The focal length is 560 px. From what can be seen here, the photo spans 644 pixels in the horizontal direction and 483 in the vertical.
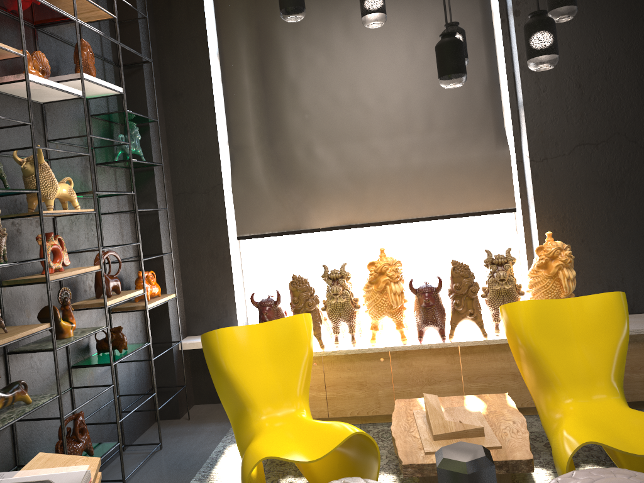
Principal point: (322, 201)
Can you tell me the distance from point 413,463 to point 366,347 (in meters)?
1.24

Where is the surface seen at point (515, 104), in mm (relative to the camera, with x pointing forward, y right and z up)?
(4169, 1450, 723)

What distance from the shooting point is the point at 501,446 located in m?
2.54

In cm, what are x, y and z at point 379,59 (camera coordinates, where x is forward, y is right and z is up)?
(432, 45, 110)

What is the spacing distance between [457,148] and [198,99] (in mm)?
2101

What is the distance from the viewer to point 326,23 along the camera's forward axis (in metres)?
4.37

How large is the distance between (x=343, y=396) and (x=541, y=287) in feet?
4.87

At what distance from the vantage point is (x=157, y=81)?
177 inches

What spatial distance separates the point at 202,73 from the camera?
14.8ft

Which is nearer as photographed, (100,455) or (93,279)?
(100,455)

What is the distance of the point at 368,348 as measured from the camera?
3.69 meters

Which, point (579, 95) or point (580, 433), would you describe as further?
point (579, 95)

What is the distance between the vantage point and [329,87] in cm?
437

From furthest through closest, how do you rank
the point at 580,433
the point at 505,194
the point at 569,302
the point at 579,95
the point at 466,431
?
1. the point at 505,194
2. the point at 579,95
3. the point at 569,302
4. the point at 466,431
5. the point at 580,433

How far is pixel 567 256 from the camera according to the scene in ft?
11.3

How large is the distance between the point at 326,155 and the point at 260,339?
1.71m

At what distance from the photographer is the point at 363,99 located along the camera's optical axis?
434 centimetres

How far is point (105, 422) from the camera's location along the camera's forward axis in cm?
324

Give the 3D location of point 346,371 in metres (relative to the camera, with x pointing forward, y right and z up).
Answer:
(3.75, 0.17, -1.15)

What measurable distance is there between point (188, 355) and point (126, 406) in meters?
0.75

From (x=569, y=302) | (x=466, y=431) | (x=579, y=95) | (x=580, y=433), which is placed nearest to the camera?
(x=580, y=433)

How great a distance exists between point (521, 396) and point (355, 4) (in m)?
3.07

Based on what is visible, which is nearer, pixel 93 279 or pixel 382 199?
pixel 93 279
